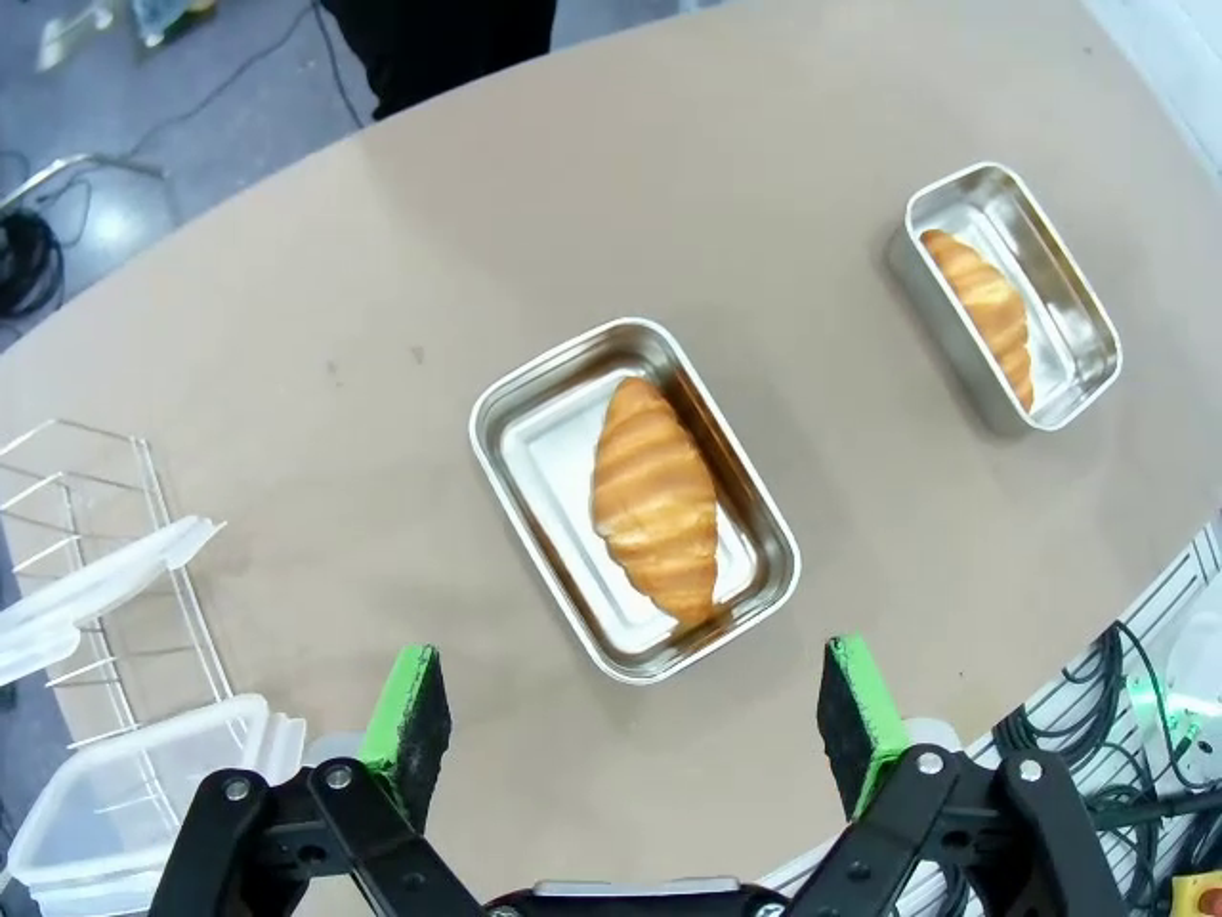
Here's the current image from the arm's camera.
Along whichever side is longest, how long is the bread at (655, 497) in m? 0.124 m
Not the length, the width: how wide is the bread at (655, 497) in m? 0.068 m
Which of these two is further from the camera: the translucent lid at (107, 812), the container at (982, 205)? the container
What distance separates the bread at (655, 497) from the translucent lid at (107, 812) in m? 0.422 m
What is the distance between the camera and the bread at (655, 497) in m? 0.376 m
